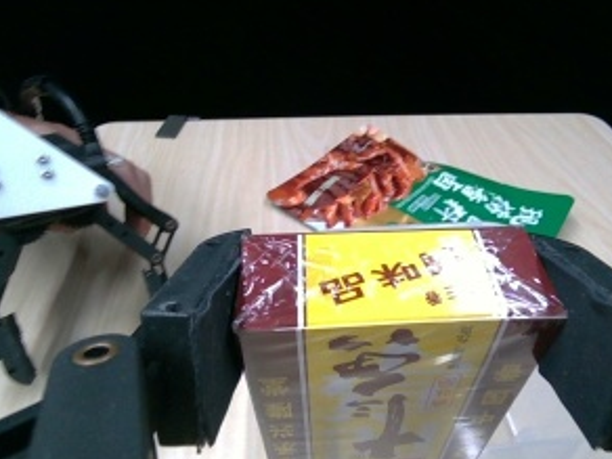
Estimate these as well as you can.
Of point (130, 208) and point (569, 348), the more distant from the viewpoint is point (130, 208).
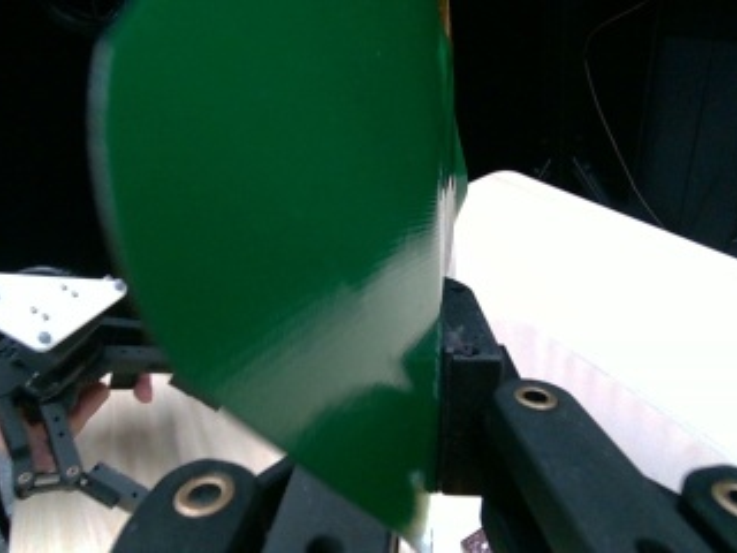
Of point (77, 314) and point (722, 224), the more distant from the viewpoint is point (722, 224).
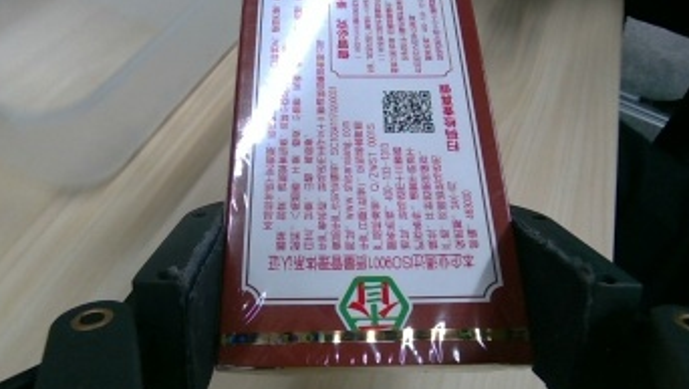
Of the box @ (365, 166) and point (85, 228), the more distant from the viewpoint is point (85, 228).
